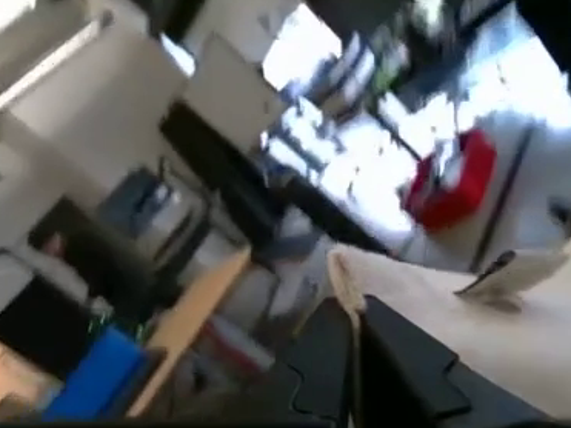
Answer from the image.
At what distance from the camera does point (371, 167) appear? 406 cm
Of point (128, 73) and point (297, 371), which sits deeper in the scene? point (128, 73)
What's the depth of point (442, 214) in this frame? 287 cm
